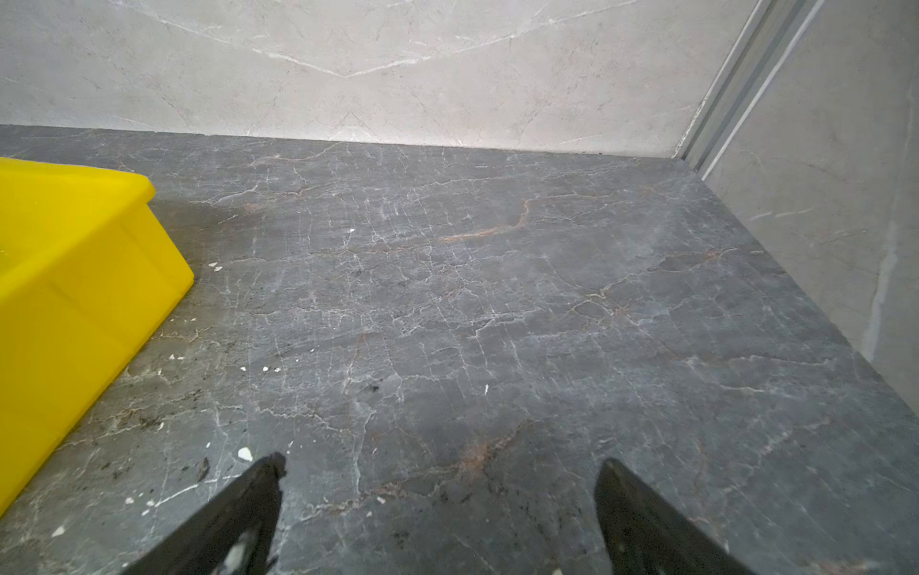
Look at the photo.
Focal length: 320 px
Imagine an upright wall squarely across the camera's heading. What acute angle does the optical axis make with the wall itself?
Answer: Approx. 43°.
